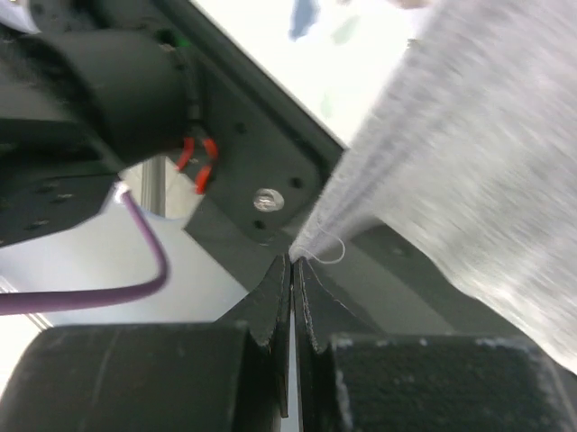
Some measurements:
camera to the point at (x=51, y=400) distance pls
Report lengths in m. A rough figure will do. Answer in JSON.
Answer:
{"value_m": 0.03}
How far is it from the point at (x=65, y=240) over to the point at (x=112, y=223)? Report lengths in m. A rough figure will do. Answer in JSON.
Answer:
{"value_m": 0.10}
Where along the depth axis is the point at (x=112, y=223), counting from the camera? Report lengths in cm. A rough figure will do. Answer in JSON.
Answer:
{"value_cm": 30}
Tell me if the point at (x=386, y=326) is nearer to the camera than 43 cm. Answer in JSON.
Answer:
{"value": true}
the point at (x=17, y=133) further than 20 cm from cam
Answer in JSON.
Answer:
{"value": false}
